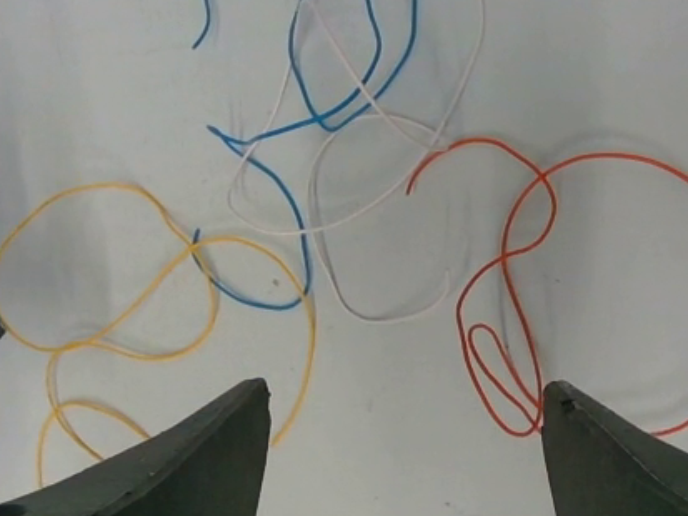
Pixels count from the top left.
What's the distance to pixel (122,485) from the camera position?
The depth is 8.7 centimeters.
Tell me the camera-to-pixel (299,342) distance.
Pixel (299,342) sits about 34.9 centimeters away.
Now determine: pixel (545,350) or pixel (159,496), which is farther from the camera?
Pixel (545,350) is more distant.
